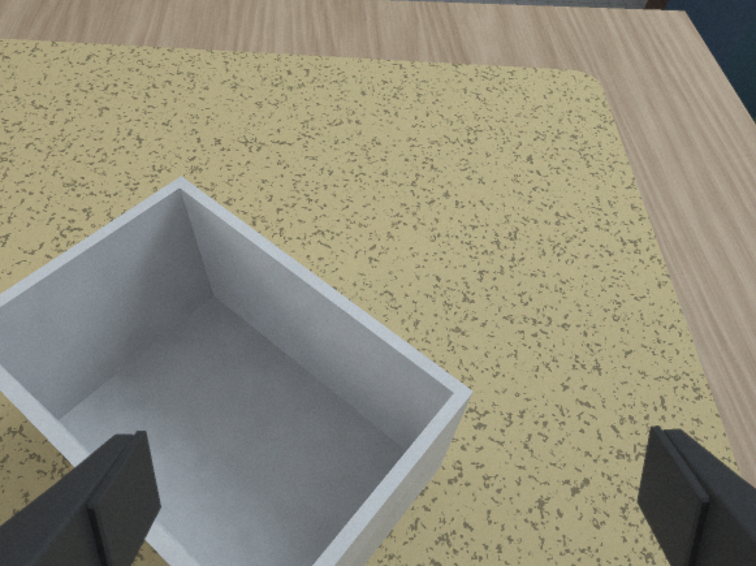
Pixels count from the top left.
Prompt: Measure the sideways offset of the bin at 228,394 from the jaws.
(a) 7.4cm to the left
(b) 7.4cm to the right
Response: (a)

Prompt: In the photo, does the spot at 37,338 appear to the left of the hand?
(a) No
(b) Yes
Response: (b)

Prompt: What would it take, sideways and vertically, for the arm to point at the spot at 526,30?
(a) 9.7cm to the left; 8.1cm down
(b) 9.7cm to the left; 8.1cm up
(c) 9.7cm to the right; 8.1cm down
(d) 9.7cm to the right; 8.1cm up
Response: (d)

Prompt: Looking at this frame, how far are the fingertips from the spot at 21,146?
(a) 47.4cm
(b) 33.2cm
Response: (b)

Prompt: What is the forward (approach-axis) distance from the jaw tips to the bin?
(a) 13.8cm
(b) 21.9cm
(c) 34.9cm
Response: (a)

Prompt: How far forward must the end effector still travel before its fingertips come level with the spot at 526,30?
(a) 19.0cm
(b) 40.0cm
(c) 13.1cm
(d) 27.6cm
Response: (b)

